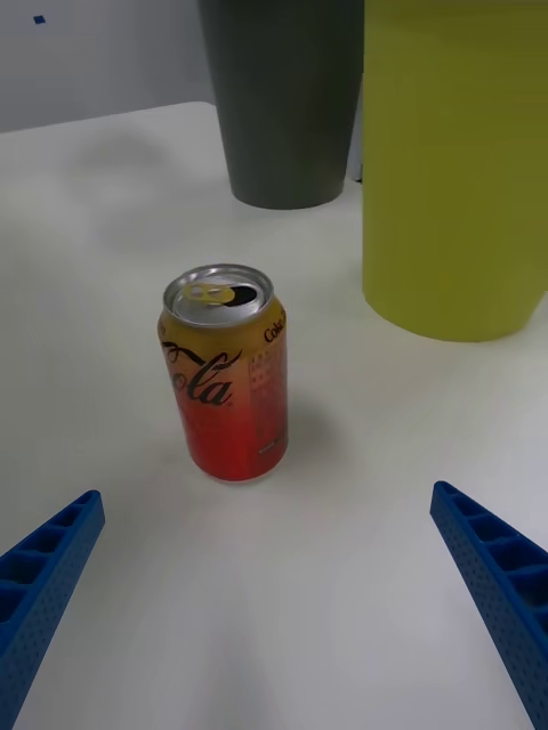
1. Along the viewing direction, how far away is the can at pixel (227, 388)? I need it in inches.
8.9 in.
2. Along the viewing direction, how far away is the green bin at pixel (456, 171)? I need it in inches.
11.4 in.
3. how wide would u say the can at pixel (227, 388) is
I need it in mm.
64 mm.
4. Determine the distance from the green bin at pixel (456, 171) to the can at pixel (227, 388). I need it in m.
0.209 m.
